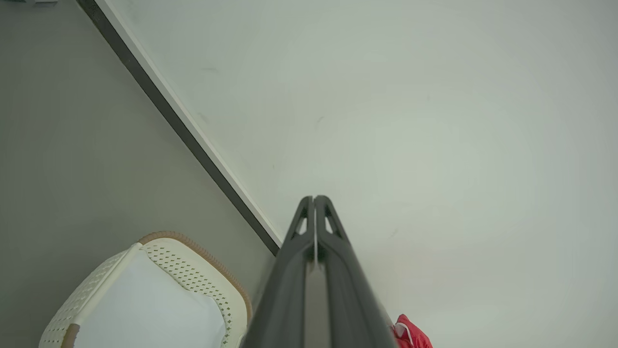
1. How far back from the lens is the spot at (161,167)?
57.9 cm.
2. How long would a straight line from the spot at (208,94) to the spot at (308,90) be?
25.2 cm.
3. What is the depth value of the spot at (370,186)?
66.3 cm.
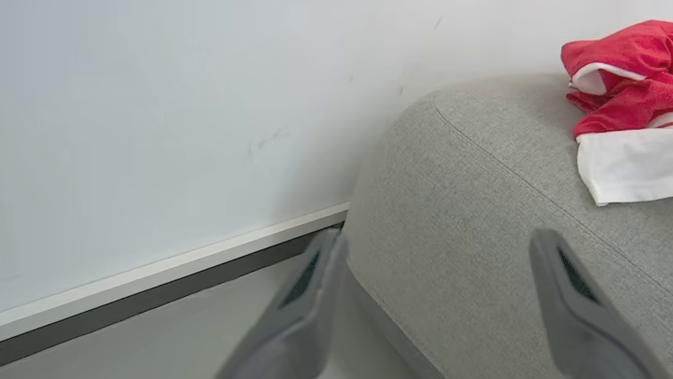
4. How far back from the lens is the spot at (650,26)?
37.0 cm.
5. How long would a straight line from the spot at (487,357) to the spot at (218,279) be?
37.0 cm.
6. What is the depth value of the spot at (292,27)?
47.2 cm.
